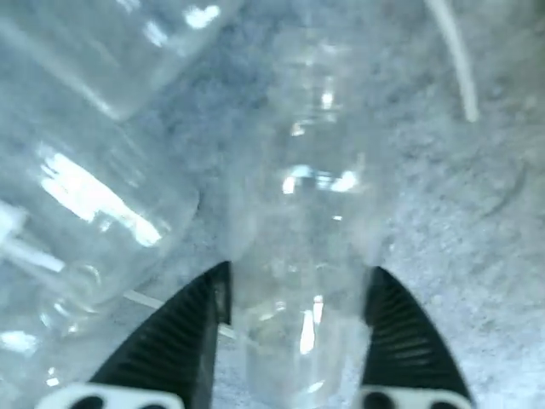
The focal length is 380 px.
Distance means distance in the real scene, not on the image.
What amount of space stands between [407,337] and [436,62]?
2.76 inches

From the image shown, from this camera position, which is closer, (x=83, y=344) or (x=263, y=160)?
(x=263, y=160)

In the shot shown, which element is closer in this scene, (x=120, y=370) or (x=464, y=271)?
(x=120, y=370)

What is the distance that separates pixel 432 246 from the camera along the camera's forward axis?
0.137m

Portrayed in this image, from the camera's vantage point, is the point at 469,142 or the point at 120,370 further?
the point at 469,142

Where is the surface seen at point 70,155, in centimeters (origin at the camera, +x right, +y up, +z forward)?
(-6.2, 1.4, 11.2)

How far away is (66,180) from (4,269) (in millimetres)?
51

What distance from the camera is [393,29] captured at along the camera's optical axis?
9.5cm

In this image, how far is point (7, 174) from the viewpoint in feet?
0.379

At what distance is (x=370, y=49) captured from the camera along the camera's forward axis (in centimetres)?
9.7

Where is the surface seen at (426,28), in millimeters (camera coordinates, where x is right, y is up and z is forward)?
(35, 43, 95)

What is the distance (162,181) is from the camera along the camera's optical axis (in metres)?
0.118

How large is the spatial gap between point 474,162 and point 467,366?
0.372ft

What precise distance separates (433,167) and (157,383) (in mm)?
95

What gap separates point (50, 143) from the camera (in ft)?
0.362

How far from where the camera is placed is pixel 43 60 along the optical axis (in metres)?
0.097

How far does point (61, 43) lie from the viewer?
3.73 inches
